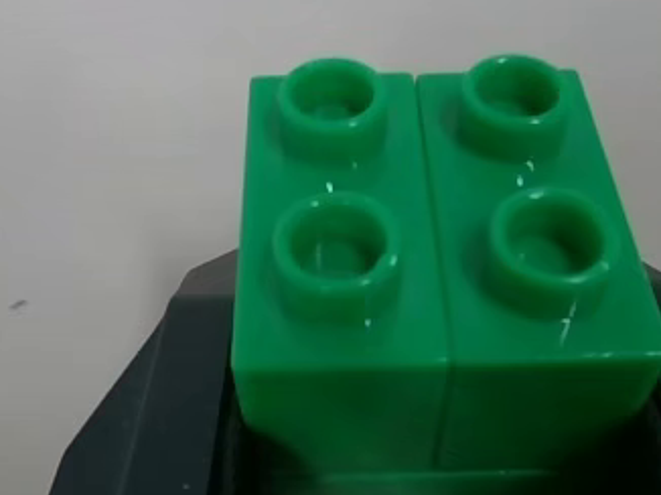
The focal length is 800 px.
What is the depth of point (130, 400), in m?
0.07
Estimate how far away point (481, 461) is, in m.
0.07
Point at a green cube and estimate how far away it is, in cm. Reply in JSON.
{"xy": [428, 270], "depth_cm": 6.5}
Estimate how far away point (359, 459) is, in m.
0.07
